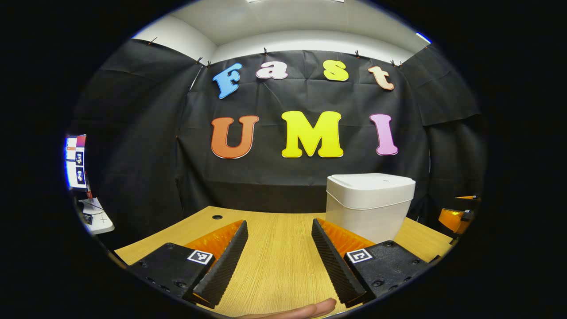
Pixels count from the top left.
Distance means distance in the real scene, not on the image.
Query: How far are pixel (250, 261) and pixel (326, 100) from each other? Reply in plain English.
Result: Pixel (326, 100) lies at a distance from pixel (250, 261) of about 90.7 cm.
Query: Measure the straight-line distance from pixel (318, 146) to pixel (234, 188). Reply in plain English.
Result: The Euclidean distance from pixel (318, 146) to pixel (234, 188) measures 48.8 cm.
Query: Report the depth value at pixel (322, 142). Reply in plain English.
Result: The camera sees pixel (322, 142) at a depth of 68.8 cm.
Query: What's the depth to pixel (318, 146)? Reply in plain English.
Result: Pixel (318, 146) is at a depth of 69.2 cm.
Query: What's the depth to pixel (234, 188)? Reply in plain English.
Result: Pixel (234, 188) is at a depth of 68.2 cm.
